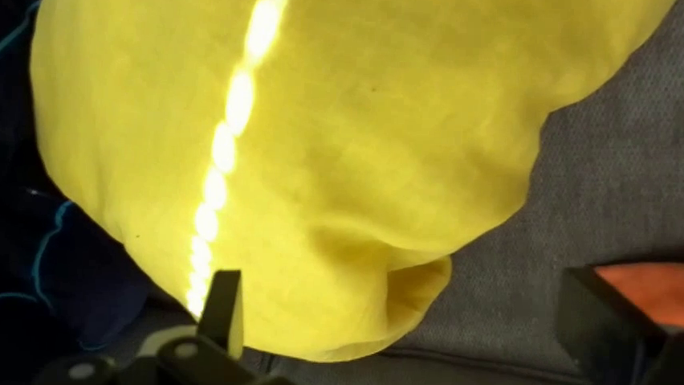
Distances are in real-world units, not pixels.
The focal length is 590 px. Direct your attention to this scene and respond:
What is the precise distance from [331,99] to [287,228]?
0.059m

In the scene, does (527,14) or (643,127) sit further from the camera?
(643,127)

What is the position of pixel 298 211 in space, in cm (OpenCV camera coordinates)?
(-1.9, 0.8, 24.5)

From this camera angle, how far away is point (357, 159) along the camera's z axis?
237 millimetres

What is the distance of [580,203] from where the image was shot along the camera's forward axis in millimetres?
419

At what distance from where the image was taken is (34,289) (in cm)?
45.3

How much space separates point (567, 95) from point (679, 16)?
0.446 ft

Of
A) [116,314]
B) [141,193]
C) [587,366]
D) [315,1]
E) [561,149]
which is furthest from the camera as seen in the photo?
[116,314]

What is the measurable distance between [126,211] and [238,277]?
0.667ft

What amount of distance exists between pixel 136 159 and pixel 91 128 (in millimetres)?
51

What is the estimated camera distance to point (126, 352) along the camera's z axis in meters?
0.533

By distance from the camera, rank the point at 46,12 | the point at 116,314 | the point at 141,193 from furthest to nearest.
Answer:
the point at 116,314 → the point at 46,12 → the point at 141,193

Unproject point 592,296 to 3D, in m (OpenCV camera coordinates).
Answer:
(0.060, 0.025, 0.147)

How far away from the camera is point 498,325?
47.0cm

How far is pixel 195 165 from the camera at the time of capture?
264mm

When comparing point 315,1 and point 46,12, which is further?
point 46,12

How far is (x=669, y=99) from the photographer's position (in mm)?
370

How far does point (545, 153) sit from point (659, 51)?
8.8 centimetres

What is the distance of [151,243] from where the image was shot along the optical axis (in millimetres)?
319

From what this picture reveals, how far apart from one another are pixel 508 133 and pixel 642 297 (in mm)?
210

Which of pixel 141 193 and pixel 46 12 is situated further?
pixel 46 12

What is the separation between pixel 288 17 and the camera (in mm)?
222

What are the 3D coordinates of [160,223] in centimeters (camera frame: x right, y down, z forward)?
(-9.6, 1.6, 30.2)
